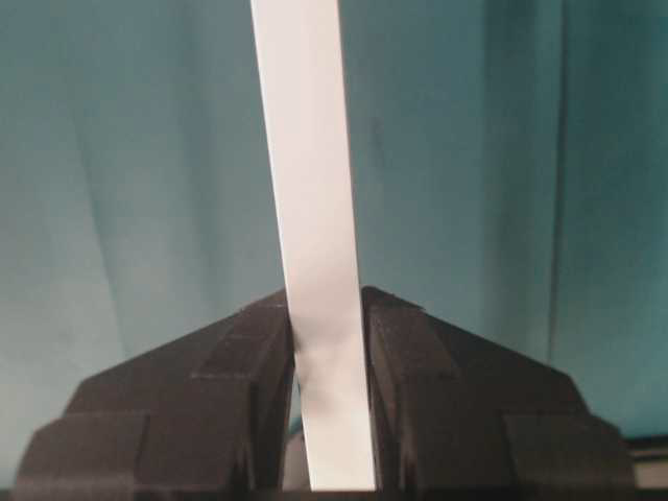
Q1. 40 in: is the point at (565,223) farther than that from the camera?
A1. No.

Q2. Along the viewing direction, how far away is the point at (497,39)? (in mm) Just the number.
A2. 428

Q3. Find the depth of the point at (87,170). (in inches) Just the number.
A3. 18.3

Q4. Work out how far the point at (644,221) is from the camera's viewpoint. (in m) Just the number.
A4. 0.470

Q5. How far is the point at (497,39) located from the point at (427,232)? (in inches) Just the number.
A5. 5.3

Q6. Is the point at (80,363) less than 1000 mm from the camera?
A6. Yes.

